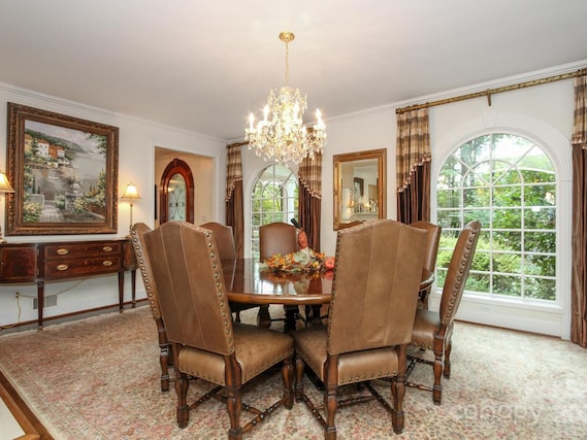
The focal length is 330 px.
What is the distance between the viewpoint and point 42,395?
2107 millimetres

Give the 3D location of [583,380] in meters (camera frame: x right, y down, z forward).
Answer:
(1.99, 1.10, 2.19)

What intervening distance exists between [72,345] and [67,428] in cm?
140

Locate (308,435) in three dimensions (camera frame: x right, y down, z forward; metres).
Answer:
(0.08, 1.09, 1.66)

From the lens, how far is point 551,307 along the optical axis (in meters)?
3.08

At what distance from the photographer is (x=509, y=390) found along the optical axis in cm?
208

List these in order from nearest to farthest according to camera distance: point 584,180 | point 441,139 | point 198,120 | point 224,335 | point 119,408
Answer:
point 224,335, point 119,408, point 584,180, point 441,139, point 198,120

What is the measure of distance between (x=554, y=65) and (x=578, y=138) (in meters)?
0.72

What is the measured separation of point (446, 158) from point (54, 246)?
4324mm

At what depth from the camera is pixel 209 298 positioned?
1.51 m

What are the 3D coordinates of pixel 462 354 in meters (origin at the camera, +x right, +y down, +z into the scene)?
(1.38, 1.10, 2.63)

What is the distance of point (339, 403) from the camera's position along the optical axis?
1782mm

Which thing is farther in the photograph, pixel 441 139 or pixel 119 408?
pixel 441 139

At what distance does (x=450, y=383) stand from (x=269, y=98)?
2.48 metres

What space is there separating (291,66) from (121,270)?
3.07 m

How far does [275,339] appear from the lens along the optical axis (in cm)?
179

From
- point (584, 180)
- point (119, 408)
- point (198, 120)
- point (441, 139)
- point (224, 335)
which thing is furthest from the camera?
point (198, 120)

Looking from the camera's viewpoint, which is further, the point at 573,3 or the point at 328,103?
the point at 328,103

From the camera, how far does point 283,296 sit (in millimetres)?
1661

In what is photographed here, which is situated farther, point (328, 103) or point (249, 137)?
point (328, 103)

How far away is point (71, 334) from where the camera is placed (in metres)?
3.27

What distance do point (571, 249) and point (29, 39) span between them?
16.2 feet

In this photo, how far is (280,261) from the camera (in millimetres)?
2384
